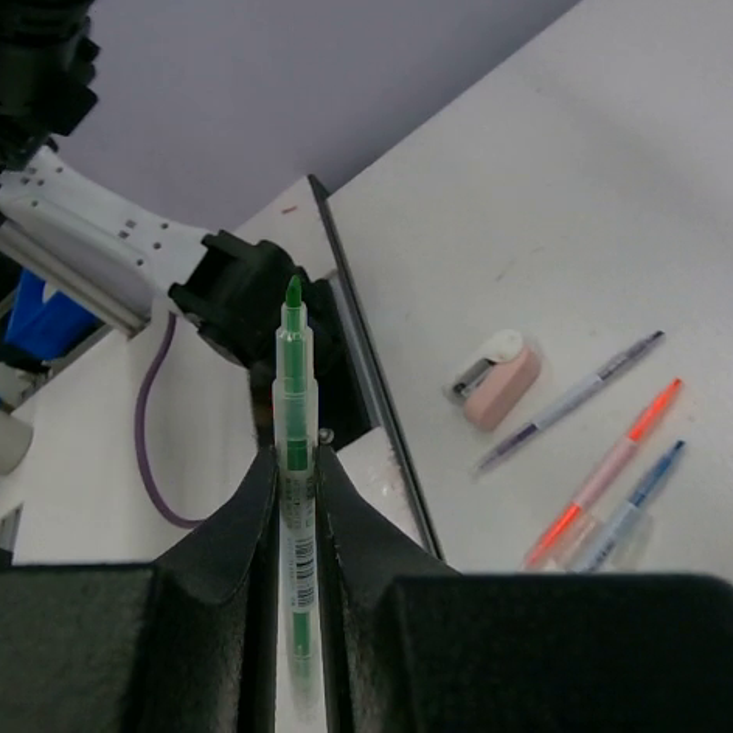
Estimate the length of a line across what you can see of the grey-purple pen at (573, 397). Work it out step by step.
True size ≈ 14.0 cm
Edges: (476, 470), (662, 332)
Size in pixels = sqrt((662 - 476)^2 + (470 - 332)^2) = 232 px
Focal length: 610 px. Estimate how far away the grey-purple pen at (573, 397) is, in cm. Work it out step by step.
Depth = focal length * true size / size in pixels = 610 * 14.0 / 232 = 36.8 cm
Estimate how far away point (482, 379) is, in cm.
40.8
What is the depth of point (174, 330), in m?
0.76
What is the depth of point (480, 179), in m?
0.55
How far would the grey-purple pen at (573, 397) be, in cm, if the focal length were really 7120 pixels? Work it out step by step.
Depth = focal length * true size / size in pixels = 7120 * 14.0 / 232 = 429.7 cm
